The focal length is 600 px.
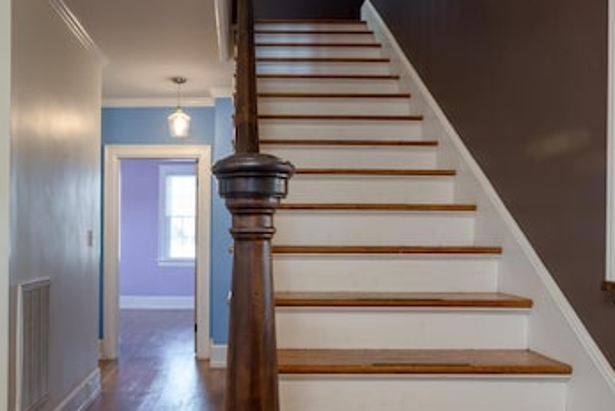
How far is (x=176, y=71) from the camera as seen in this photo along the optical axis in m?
4.82

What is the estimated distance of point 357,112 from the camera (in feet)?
11.7

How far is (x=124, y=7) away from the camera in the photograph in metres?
3.52

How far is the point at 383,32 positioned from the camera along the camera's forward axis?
4.60m

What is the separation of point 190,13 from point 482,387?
108 inches

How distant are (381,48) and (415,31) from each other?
75 centimetres

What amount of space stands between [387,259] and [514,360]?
634mm

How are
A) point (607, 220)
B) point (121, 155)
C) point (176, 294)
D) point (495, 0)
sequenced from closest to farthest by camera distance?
point (607, 220) < point (495, 0) < point (121, 155) < point (176, 294)

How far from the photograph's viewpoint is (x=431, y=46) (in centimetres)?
338

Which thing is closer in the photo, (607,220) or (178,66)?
(607,220)

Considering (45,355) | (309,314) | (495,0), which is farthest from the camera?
(45,355)

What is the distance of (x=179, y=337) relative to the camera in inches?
265

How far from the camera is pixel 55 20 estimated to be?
3402mm

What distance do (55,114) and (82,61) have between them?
2.30 ft

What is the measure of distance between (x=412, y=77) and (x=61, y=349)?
8.71ft

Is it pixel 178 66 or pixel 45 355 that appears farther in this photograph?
pixel 178 66

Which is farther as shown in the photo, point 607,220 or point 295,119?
point 295,119

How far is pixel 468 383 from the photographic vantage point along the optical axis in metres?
1.81

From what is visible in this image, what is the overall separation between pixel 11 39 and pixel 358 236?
1.82 metres

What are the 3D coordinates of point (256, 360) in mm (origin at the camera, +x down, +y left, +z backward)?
(231, 77, -881)

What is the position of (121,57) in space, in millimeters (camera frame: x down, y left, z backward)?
(-1092, 1380, -4456)

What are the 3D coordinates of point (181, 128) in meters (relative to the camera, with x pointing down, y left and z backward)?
(-0.67, 1.10, -5.26)

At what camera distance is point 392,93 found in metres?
3.80
